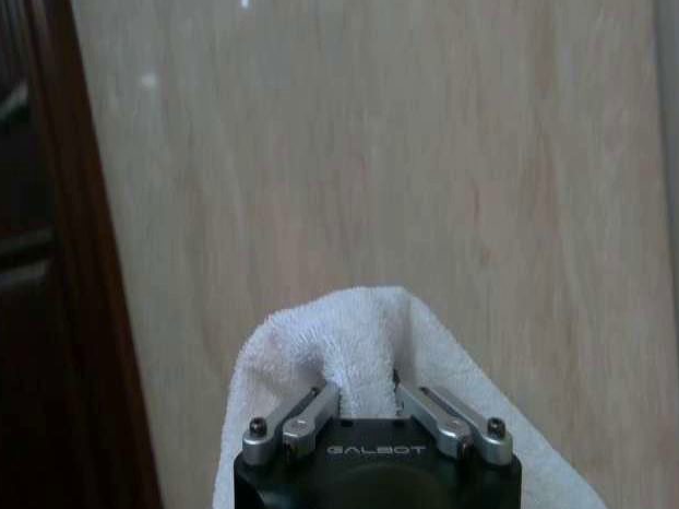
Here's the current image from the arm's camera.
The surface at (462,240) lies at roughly 31.3cm from the camera.
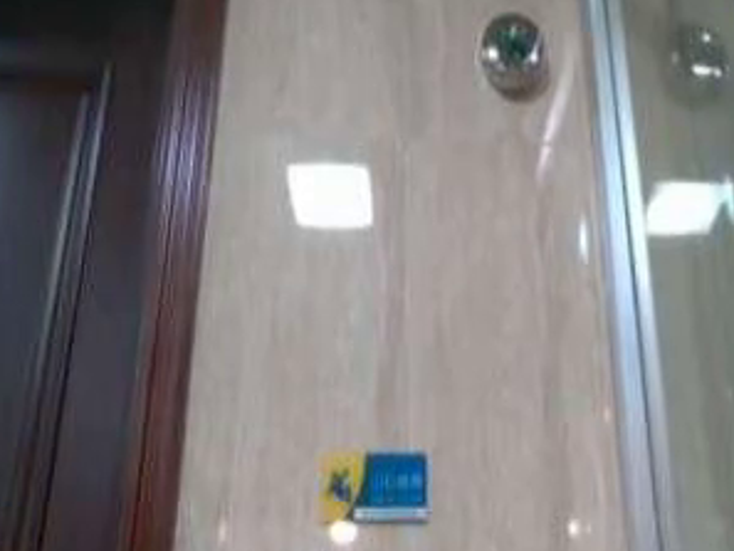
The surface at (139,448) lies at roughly 100.7cm from the camera.
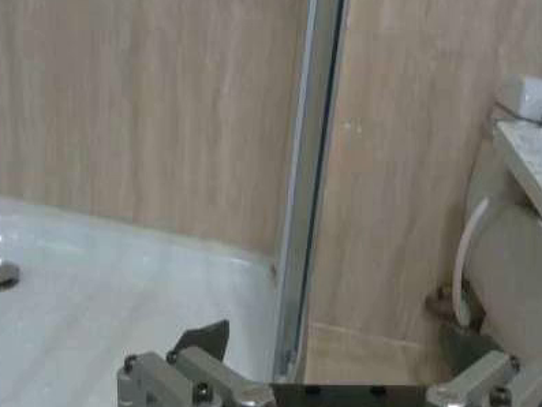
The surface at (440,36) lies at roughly 103.9cm from the camera.
